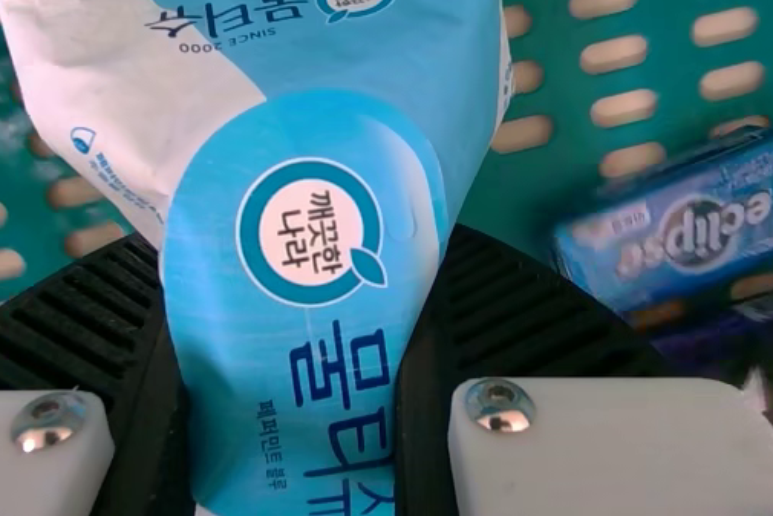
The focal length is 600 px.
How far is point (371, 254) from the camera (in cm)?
8.5
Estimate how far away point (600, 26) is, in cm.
19.2
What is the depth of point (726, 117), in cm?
19.7
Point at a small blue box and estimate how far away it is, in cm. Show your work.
Pixel: (686, 225)
Endpoints: (657, 165), (707, 285)
Span in pixels = √((707 - 657)² + (285 - 165)²) = 130 px
Actual span ≈ 3.9 cm
Distance from the camera = focal length × actual span / span in pixels = 600 × 3.9 / 130 = 18.0 cm
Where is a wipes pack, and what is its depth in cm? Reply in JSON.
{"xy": [282, 212], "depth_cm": 8.3}
